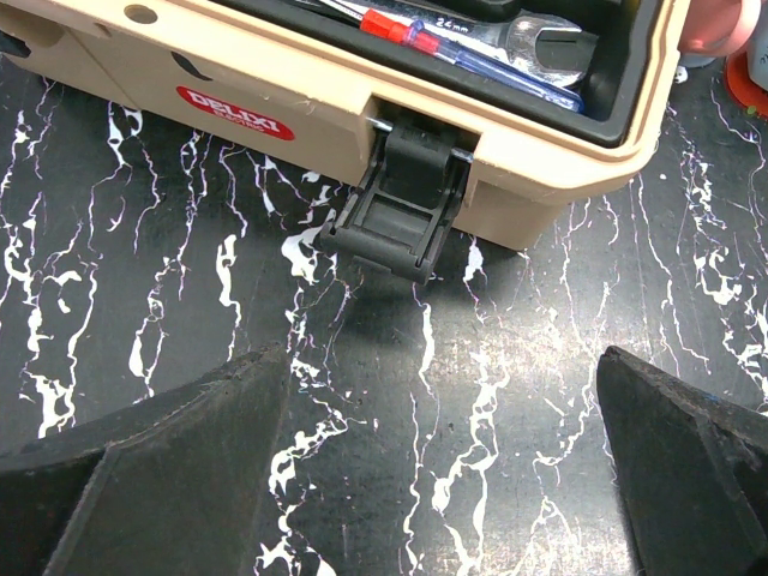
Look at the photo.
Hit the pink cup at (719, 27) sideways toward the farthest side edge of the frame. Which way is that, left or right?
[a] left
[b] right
a
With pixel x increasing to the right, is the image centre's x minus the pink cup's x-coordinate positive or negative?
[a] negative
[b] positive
a
